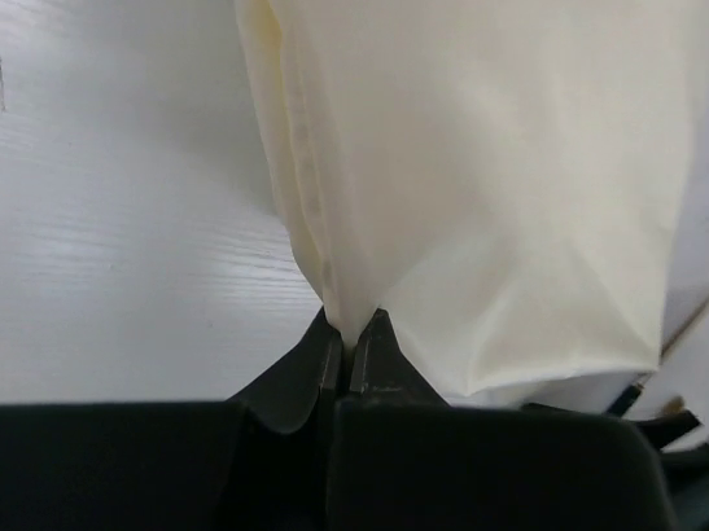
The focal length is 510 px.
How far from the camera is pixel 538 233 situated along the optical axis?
27.0cm

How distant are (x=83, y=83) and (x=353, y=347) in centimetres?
13.1

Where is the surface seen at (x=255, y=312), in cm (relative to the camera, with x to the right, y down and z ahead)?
(-4.6, 2.2, 23.9)

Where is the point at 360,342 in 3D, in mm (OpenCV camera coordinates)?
(1, 17, 111)

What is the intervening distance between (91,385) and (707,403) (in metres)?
0.621

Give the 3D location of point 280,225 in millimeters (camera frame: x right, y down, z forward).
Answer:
(-32, -17, 222)

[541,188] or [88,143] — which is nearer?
[88,143]

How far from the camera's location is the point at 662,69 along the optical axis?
0.265 m

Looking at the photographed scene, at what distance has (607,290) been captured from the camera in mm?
323

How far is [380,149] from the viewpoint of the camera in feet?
0.679

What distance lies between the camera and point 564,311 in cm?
30.3

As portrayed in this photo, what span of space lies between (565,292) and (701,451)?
0.382ft

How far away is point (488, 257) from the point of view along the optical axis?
0.255 meters

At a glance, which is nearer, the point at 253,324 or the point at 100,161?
the point at 100,161

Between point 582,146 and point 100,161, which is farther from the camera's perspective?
point 582,146

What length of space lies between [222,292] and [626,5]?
0.231m

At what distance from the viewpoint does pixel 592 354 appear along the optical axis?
1.089 ft

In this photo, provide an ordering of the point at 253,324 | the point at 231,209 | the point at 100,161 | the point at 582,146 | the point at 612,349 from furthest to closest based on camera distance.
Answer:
the point at 612,349, the point at 582,146, the point at 253,324, the point at 231,209, the point at 100,161

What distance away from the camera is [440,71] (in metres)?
0.206

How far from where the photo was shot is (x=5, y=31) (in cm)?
15.4

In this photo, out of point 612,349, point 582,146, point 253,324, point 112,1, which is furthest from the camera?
point 612,349

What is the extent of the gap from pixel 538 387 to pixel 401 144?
0.840 ft

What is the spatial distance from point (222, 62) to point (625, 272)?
0.281 meters
